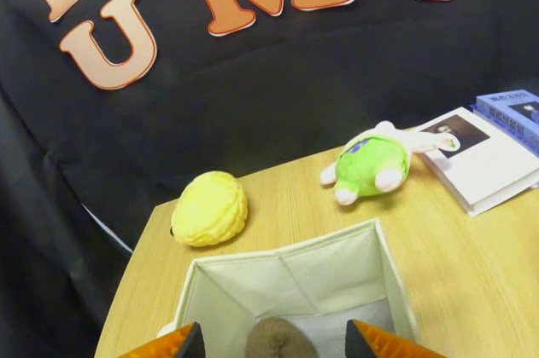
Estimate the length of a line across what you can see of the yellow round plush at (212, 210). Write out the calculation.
Real size: about 14.4 cm
Opposite edges: (173, 210), (248, 210)
Size in pixels = 248 - 173 = 75 px
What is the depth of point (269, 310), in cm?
32.8
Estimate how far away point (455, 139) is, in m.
0.368
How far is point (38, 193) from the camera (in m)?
0.660
